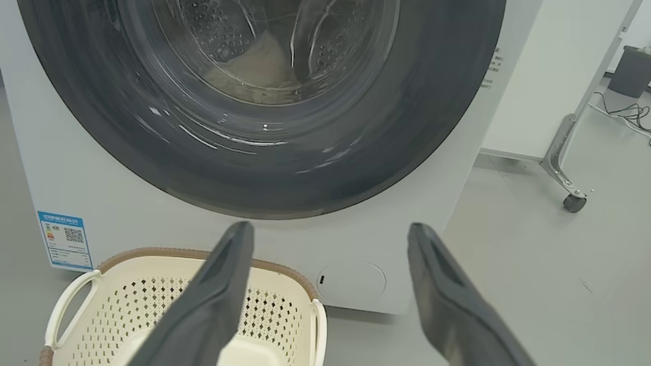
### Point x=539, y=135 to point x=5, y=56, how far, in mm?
Close to 1300 mm.

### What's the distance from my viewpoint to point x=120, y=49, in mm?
441 mm.

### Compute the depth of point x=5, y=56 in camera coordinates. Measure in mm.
About 451 mm.

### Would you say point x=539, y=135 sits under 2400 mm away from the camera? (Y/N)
Y.

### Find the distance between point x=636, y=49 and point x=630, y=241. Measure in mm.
~2414 mm

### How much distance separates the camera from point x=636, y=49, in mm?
Roughly 2744 mm from the viewpoint.

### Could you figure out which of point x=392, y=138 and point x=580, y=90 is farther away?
Point x=580, y=90, it's more distant.

